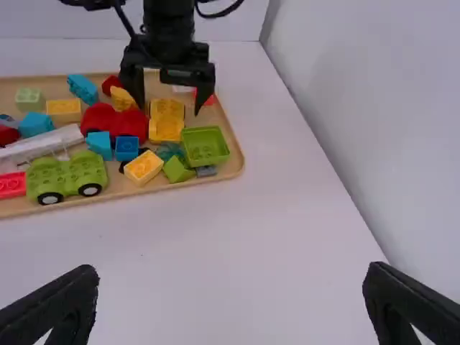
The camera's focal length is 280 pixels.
fingertip distance (the small blue brick at (x=127, y=149)) = 36.4 cm
fingertip-to-red brick at (x=12, y=184) distance = 39.2 cm
end effector lateral offset to the open green box at (x=205, y=146) = 4.3 cm left
the tan tray at (x=236, y=160) z distance from camera = 47.5 cm
distance camera to the open green box at (x=205, y=146) = 44.3 cm
left/right shift for the tan tray at (x=236, y=160) = 0.7 cm right
